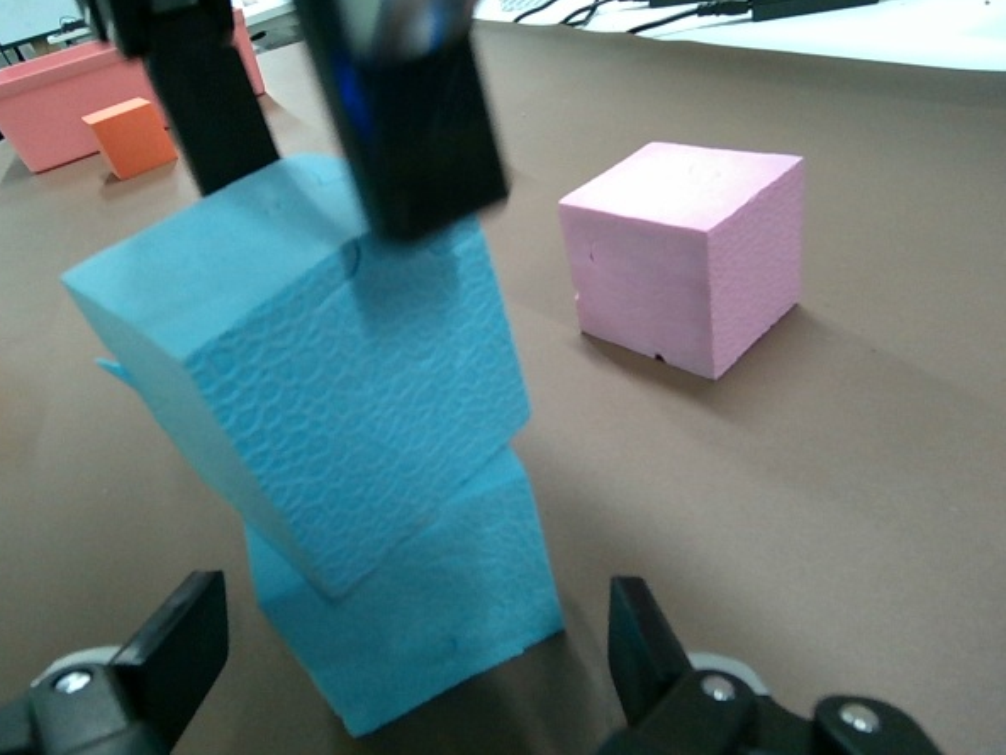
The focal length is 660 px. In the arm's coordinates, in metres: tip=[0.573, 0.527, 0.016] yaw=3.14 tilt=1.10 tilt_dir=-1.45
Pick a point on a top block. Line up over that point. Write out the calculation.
Top block: at (306, 348)
Spot straight below the gripper: (424, 589)
Offset right in the picture ≈ 0.003 m
Offset up in the picture ≈ -0.010 m, after correcting for the viewing angle (in raw pixels, the point is above the landing spot)
Picture right, in the arm's axes = (cos(yaw), sin(yaw)) = (cos(3.14), sin(3.14)) = (-1.000, 0.002)
Picture up, in the arm's axes = (-sin(yaw), cos(yaw)) = (-0.002, -1.000)
Move = offset right * picture right + offset up * picture up = 0.003 * (-1.000, 0.002) + (-0.010) * (-0.002, -1.000) = (-0.003, 0.010) m
Target = tip + move = (0.573, 0.527) + (-0.003, 0.010) = (0.570, 0.537) m
Length of the move = sqrt((-0.003)^2 + 0.010^2) = 0.010 m
Lined up before the move (within 0.02 m)? 0.010 < 0.02, so yes
